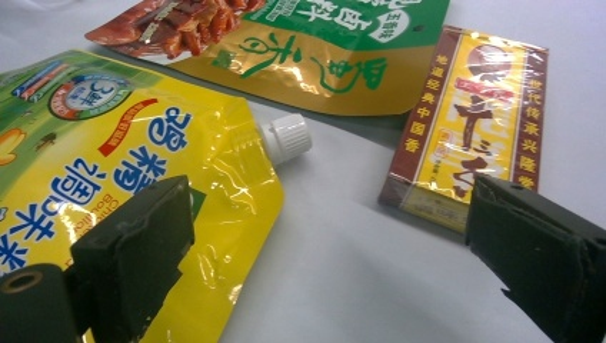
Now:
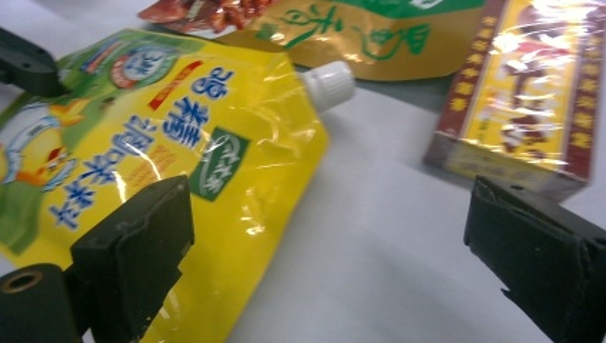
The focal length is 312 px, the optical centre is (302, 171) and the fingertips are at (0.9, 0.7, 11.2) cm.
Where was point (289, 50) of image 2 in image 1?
[246, 79]
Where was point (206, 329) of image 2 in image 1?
out of view
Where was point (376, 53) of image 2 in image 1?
[334, 86]
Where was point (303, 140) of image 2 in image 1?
[260, 196]
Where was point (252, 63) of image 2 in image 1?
[210, 106]
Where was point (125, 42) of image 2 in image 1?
[70, 66]
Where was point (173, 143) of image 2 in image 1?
[124, 192]
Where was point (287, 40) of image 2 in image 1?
[245, 69]
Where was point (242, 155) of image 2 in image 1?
[197, 210]
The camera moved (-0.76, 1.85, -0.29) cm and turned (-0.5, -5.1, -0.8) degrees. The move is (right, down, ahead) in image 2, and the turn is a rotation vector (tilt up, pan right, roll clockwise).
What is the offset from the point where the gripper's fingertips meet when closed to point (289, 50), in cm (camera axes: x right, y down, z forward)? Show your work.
In image 1: (246, 79)
Lens distortion: small
Corrected for the turn = (246, 79) rotated by (0.5, 5.1, 0.8) degrees = (275, 77)
Parallax in y = 77 − 50 = 27 px
Pixels from centre = 77 − 171 = -94 px
Depth = (focal length × move down − pixels from centre × move ahead) / parallax = (312 × 1.85 − (-94) × (-0.29)) / 27 = (577.2 − 27.26) / 27 = 549.94 / 27 = 20.4 cm
Right of the camera = (x − centre x) × depth / focal length = (289 − 302) × 20.4 / 312 = -0.8 cm
Down from the camera = (y − centre y) × depth / focal length = (50 − 171) × 20.4 / 312 = -7.9 cm
From the fingertips = (right, down, depth) − fingertips = (-0.8, -7.9, 20.4) − (0.9, 0.7, 11.2) = (-1.7, -8.6, 9.2) cm
If I closed now, would that point be between the fingertips? no
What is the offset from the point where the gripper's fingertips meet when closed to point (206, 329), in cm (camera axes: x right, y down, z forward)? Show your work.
In image 1: out of view, so can't triangulate
Depth by eye ≈ 11.6 cm
Right of the camera = (x − centre x) × depth / focal length = (206 − 302) × 11.6 / 312 = -3.6 cm
Down from the camera = (y − centre y) × depth / focal length = (329 − 171) × 11.6 / 312 = 5.9 cm
From the fingertips = (right, down, depth) − fingertips = (-3.6, 5.9, 11.6) − (0.9, 0.7, 11.2) = (-4.5, 5.2, 0.4) cm
If I closed now, would that point be between the fingertips? no
